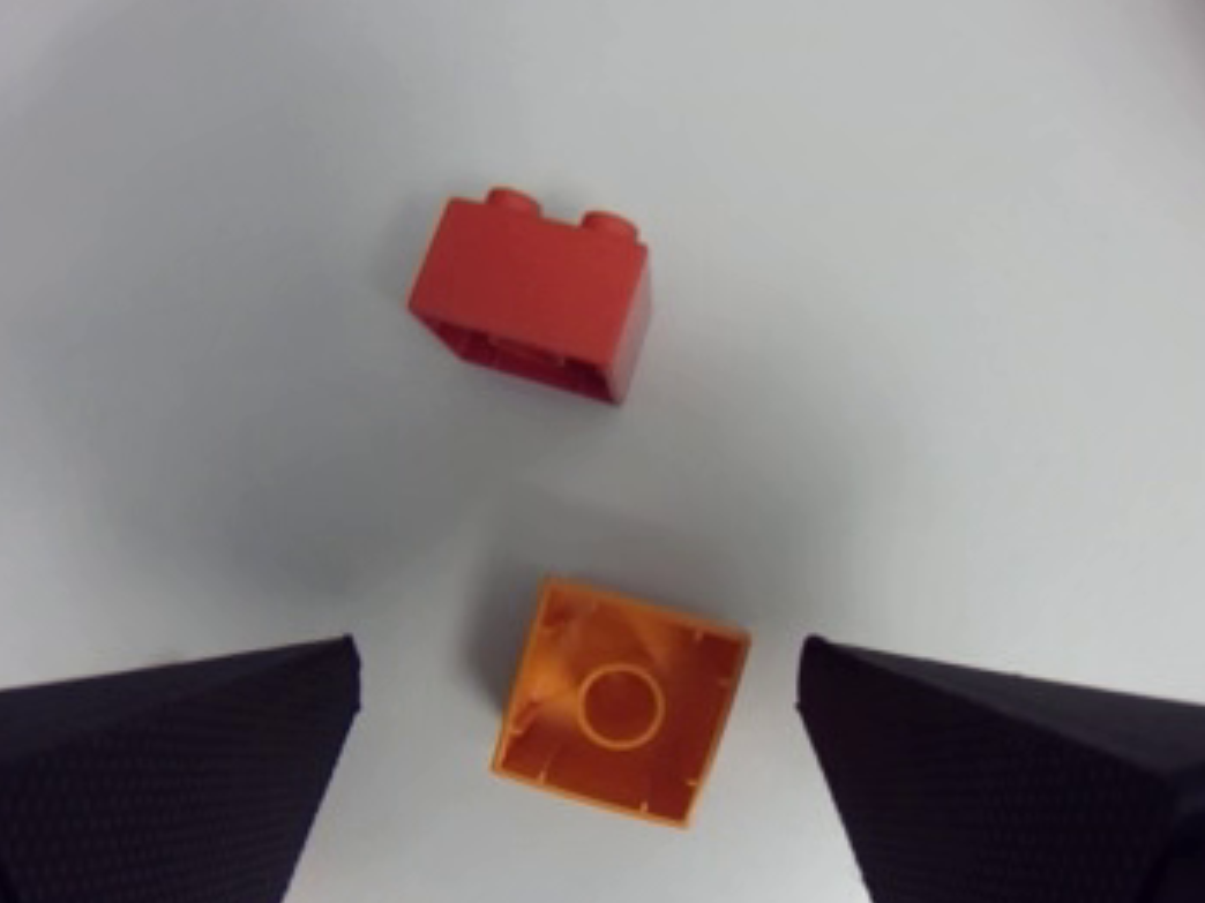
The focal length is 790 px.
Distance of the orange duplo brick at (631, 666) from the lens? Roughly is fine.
0.11 meters from the camera.
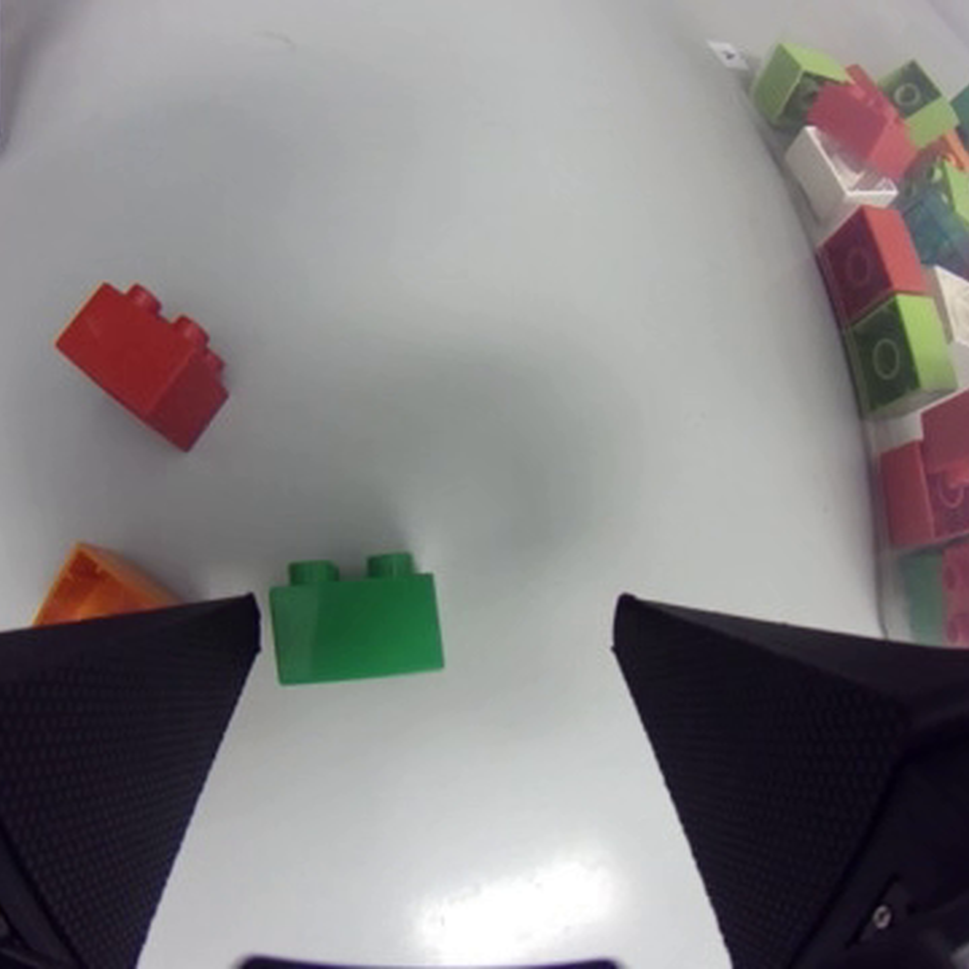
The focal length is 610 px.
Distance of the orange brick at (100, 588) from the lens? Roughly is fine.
0.13 meters from the camera.
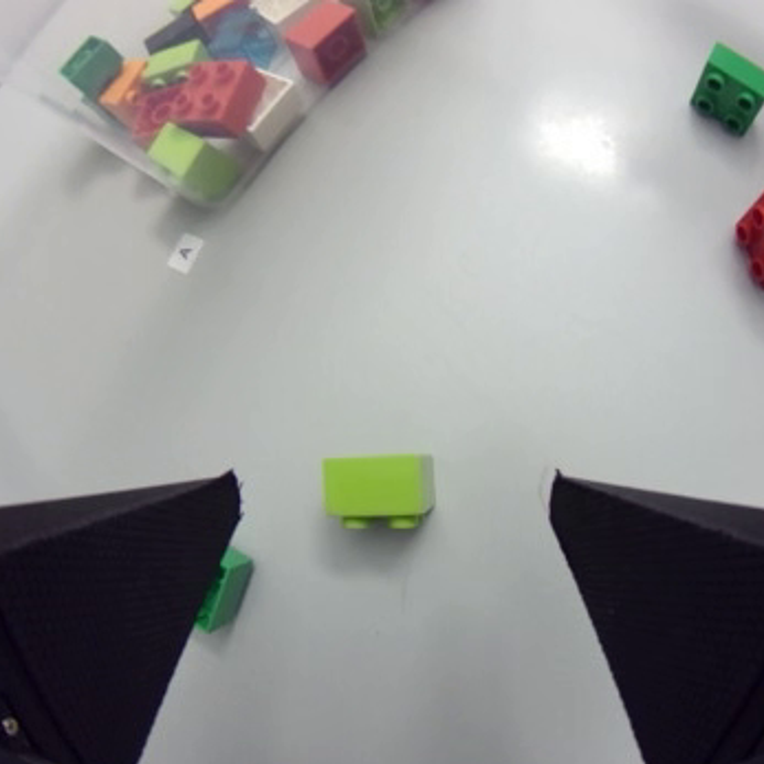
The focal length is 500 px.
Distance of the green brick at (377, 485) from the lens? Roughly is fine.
0.15 meters from the camera.
